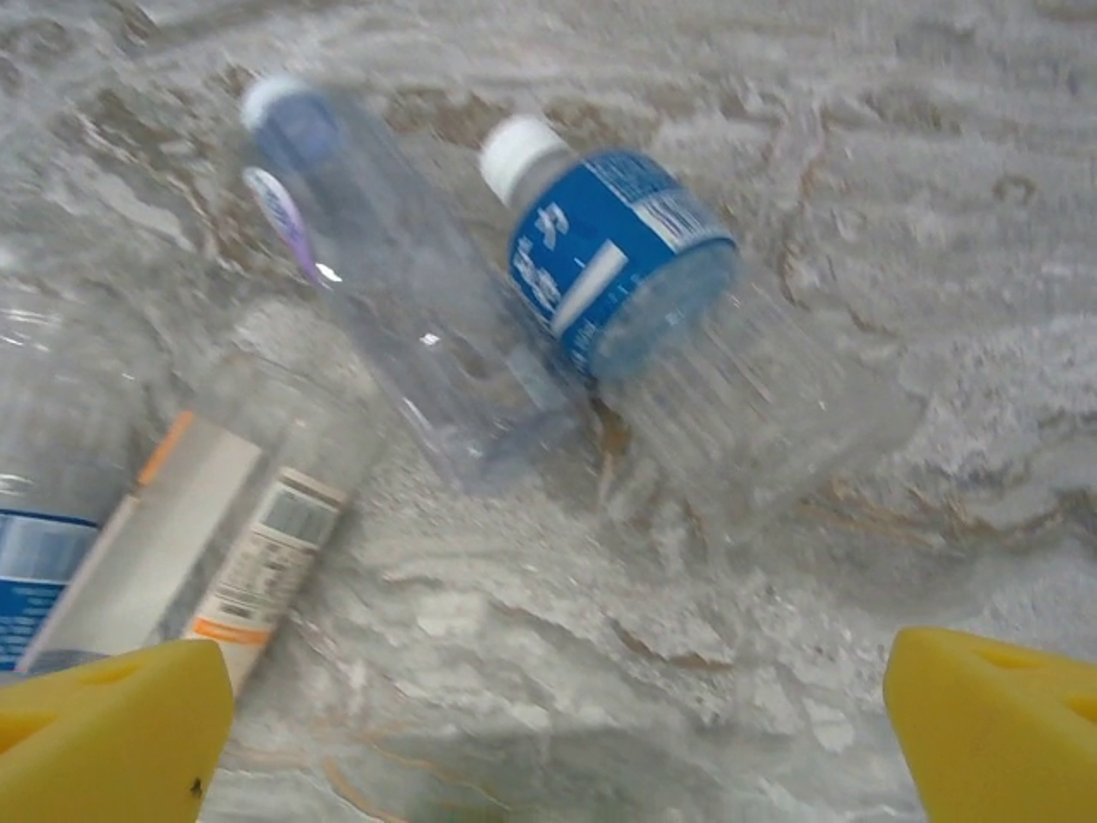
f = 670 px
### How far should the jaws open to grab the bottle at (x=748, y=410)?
6.2 cm

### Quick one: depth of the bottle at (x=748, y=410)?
23.7 cm

